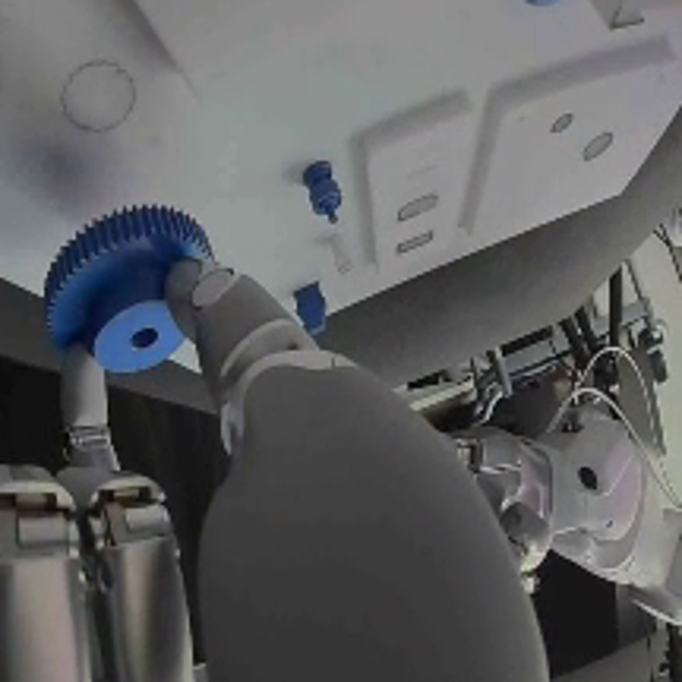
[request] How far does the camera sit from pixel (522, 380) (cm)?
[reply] 165.2 cm
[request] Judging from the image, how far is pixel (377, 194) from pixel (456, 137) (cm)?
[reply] 4.3 cm
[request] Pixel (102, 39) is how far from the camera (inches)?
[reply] 3.7 in
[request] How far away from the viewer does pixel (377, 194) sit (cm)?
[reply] 20.7 cm
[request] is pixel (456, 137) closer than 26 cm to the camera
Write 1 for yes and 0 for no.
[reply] 1
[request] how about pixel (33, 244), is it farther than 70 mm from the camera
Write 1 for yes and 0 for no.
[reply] 1
